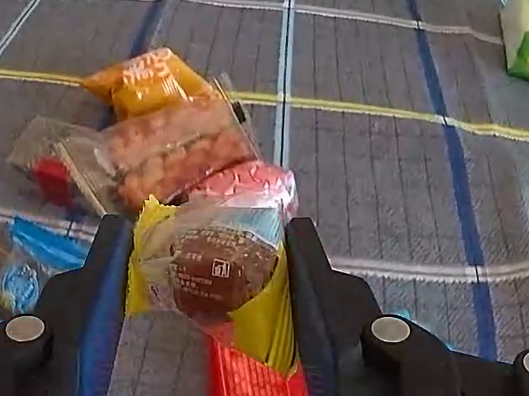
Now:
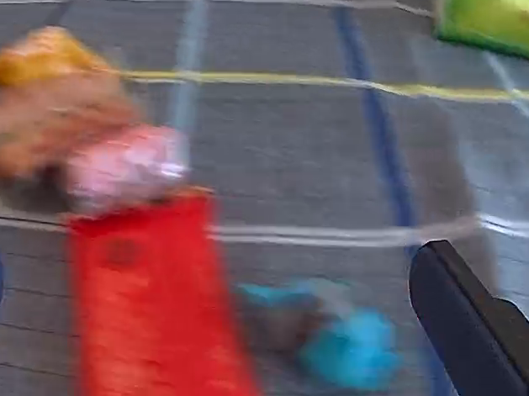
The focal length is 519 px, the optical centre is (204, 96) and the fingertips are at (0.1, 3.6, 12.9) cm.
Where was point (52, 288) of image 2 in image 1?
[174, 309]
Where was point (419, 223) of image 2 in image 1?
[486, 263]
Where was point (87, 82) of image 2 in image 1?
[203, 112]
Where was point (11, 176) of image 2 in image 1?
[139, 209]
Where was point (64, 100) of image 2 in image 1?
[183, 131]
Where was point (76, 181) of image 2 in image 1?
[200, 213]
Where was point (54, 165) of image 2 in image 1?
[178, 198]
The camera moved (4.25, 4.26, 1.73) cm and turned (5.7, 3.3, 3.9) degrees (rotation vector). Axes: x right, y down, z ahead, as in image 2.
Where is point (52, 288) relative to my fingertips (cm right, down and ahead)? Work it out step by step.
Same point in image 1: (174, 309)
Lens distortion: too large to triangulate
Estimated depth ≈ 19.2 cm
Right of the camera ≈ -6.1 cm
Down from the camera ≈ 7.7 cm
Offset = (right, down, depth) - fingertips = (-6.1, 7.7, 19.2) - (0.1, 3.6, 12.9) = (-6.2, 4.1, 6.3) cm
Between the fingers? no
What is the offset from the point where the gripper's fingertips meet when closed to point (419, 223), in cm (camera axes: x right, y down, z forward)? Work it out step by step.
Same point in image 1: (486, 263)
Lens distortion: too large to triangulate
Estimated depth ≈ 21.3 cm
Right of the camera ≈ 9.6 cm
Down from the camera ≈ 5.7 cm
Offset = (right, down, depth) - fingertips = (9.6, 5.7, 21.3) - (0.1, 3.6, 12.9) = (9.5, 2.1, 8.4) cm
Between the fingers? no
